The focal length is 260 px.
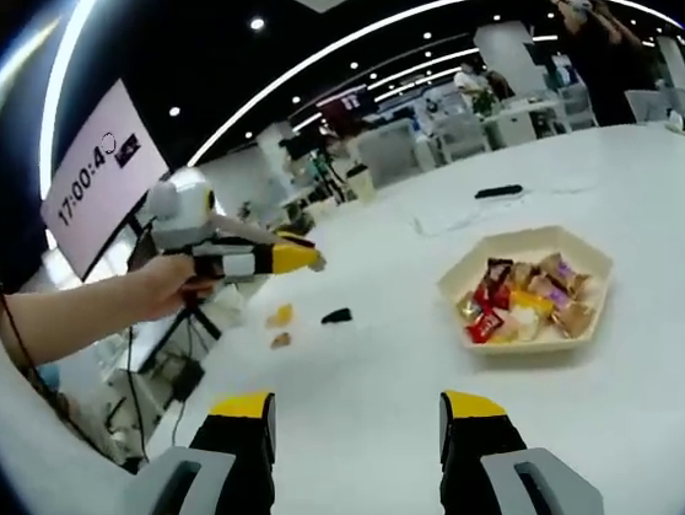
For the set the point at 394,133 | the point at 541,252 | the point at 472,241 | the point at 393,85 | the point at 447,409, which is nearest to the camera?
the point at 447,409

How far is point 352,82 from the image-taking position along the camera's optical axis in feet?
14.796

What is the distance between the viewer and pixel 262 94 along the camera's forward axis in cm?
343.1

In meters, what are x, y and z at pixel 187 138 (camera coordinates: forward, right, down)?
(3.700, -2.796, -2.165)

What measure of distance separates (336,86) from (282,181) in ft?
7.681

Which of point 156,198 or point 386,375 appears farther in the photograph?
point 386,375

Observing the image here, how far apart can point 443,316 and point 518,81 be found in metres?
4.522

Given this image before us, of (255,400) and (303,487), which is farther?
(303,487)

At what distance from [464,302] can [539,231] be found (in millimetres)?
154

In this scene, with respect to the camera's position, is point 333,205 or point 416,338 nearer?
point 416,338

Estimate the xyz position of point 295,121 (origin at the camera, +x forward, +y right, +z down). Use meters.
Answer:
(5.040, -1.054, -2.970)

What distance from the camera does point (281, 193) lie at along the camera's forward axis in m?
5.419

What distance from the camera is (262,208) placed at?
3.983 meters

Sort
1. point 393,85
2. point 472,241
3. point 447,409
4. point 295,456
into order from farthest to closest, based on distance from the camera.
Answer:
point 393,85 → point 472,241 → point 295,456 → point 447,409

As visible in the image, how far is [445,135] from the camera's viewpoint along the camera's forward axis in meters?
2.442

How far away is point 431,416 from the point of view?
0.622 ft

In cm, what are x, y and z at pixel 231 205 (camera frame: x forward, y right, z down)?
(477.7, -221.2, -104.3)

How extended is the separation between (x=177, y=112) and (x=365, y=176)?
3210 mm

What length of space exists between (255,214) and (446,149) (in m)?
2.838

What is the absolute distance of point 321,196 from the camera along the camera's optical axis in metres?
3.839

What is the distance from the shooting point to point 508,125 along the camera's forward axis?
198.6cm

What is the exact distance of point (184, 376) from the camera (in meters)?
0.440

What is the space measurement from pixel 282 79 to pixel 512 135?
3.297 metres
